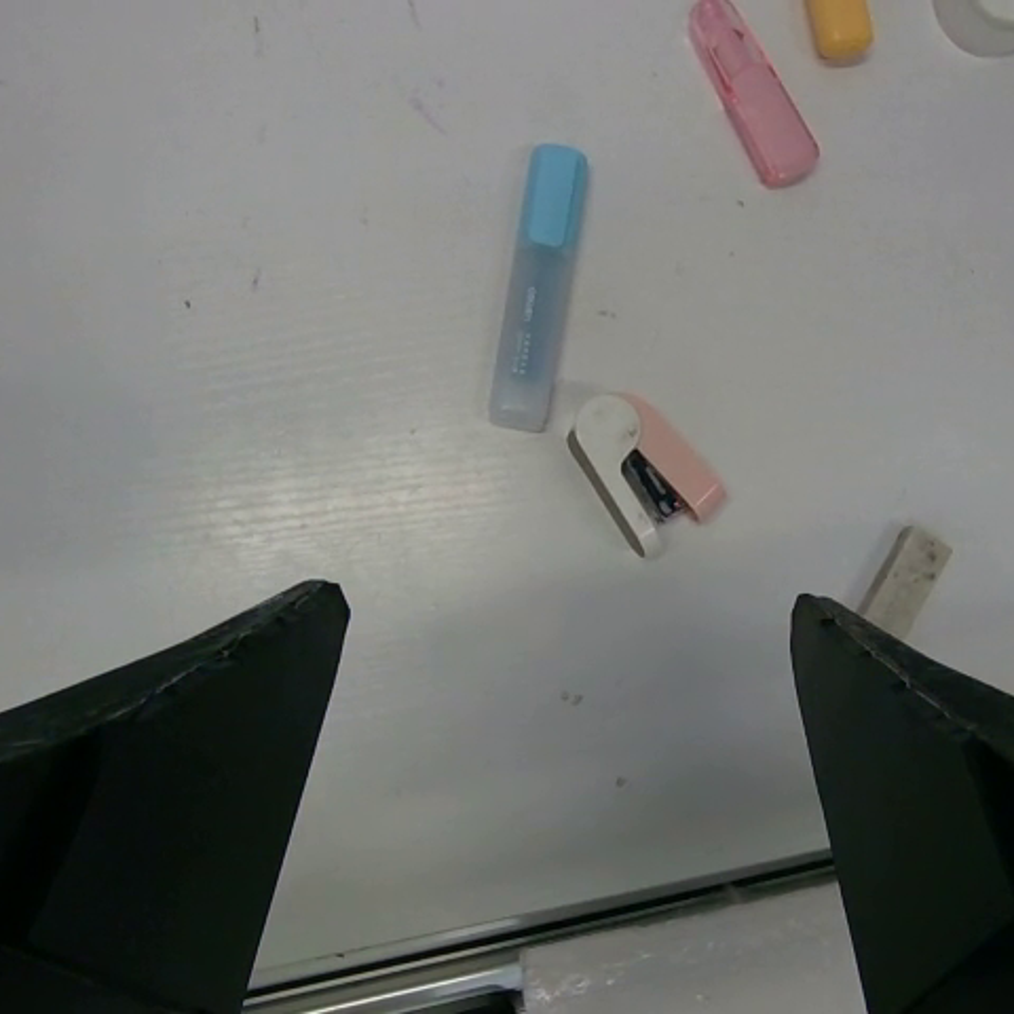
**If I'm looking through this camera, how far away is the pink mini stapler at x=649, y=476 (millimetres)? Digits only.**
327

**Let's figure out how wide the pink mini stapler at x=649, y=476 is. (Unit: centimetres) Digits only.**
3.9

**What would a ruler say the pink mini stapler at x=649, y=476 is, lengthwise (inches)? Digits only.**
2.2

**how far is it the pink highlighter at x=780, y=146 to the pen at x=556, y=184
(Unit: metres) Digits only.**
0.098

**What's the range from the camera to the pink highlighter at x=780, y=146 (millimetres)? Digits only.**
349

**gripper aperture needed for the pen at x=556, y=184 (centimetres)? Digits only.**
2.5

